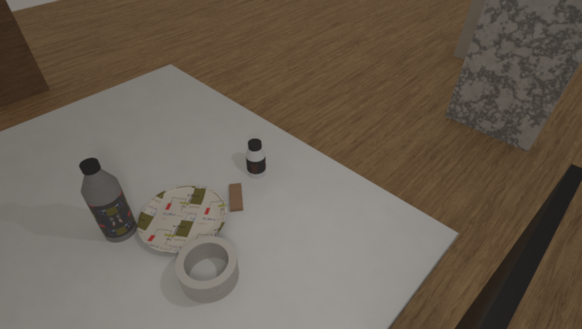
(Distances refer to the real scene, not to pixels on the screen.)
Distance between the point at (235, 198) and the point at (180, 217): 11.8 cm
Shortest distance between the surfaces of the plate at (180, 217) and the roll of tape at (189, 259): 0.6 cm
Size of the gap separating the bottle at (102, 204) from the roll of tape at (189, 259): 13.6 cm
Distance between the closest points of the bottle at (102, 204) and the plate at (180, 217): 0.5 cm
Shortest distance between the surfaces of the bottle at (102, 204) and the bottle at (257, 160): 25.7 cm
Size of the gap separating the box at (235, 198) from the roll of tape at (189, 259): 9.8 cm
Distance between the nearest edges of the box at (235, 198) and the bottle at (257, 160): 3.2 cm
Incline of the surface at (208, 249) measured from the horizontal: 90 degrees
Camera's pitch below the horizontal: 43 degrees
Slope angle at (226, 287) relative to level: 90 degrees
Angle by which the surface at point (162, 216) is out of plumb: 90 degrees
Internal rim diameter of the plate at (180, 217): 16.8 cm
